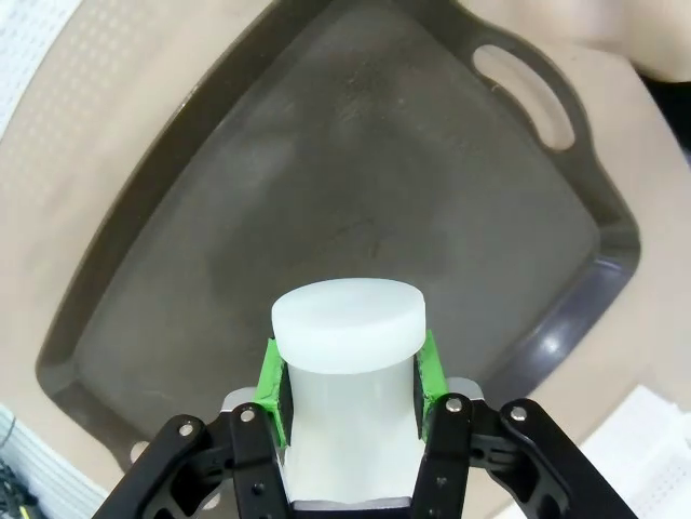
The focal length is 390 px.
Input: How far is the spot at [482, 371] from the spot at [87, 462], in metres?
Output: 0.364 m
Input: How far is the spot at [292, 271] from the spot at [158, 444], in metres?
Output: 0.156 m
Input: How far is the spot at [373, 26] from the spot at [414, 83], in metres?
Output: 0.042 m
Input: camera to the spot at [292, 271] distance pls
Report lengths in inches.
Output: 9.3 in
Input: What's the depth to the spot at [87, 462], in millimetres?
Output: 285 mm
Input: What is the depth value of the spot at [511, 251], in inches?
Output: 9.4 in
